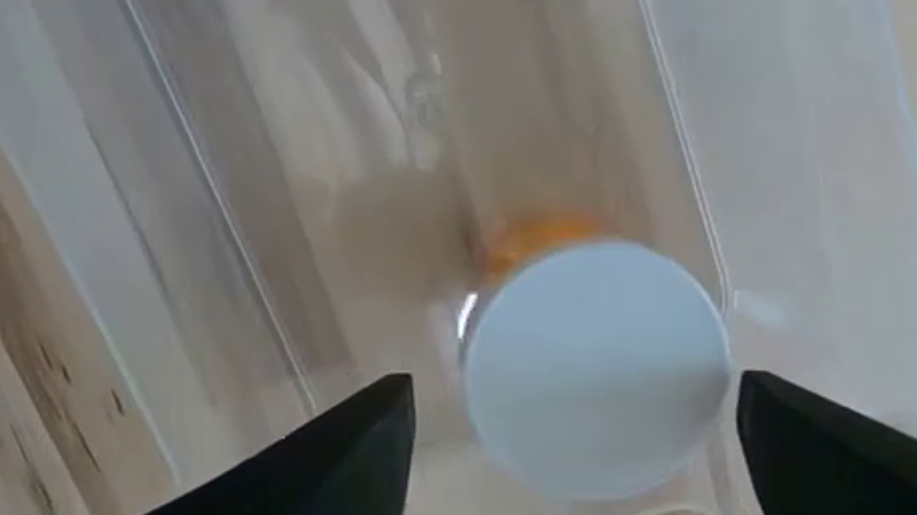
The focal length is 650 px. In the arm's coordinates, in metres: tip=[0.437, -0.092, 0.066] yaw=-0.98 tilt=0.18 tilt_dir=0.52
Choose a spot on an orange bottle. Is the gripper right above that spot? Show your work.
Orange bottle: at (594, 367)
Going straight down, the gripper lands at: (586, 395)
Offset right in the image ≈ -0.001 m
Offset up in the image ≈ 0.009 m
Image right, in the arm's axes = (cos(yaw), sin(yaw)) = (cos(-0.98), sin(-0.98)) = (0.557, -0.830)
Image up, in the arm's axes = (-sin(yaw), cos(yaw)) = (0.830, 0.557)
Move = offset right * image right + offset up * image up = -0.001 * (0.557, -0.830) + 0.009 * (0.830, 0.557) = (0.007, 0.006) m
New position = tip + move = (0.437, -0.092) + (0.007, 0.006) = (0.444, -0.086) m
Distance to move = sqrt(0.007^2 + 0.006^2) = 0.009 m
Lined up (within 0.02 m)? 0.009 < 0.02, so yes
